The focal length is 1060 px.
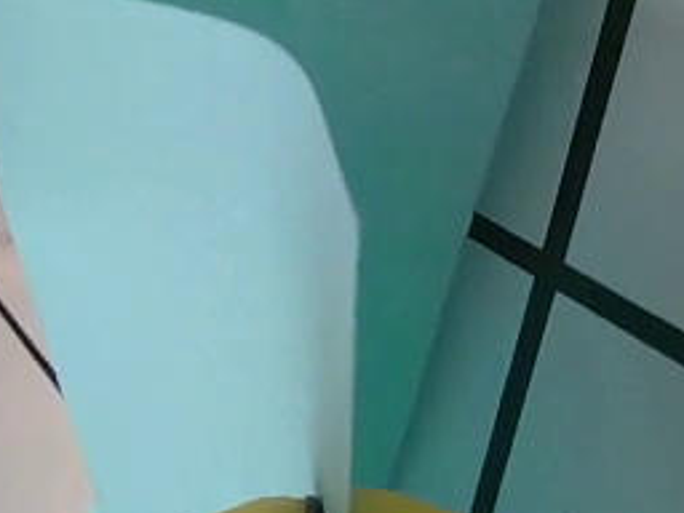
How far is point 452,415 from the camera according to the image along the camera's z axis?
0.160 meters

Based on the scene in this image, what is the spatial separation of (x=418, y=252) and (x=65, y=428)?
0.159 metres

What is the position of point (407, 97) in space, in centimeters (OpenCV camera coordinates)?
(0.8, -2.0, 13.0)

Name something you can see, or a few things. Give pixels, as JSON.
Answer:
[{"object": "paper", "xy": [225, 177]}]

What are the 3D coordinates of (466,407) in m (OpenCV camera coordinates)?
(0.018, 0.022, 0.157)

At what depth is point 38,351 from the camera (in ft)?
0.940

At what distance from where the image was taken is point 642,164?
0.129 metres

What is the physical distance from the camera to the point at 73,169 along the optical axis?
12.6 cm

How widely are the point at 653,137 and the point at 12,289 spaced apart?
0.708 feet

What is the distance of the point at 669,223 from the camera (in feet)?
0.416

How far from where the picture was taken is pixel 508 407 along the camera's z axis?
0.494 feet

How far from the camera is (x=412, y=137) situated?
0.441ft

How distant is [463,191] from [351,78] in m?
0.028

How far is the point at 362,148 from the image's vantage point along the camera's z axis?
0.431ft

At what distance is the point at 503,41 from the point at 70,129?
0.055m
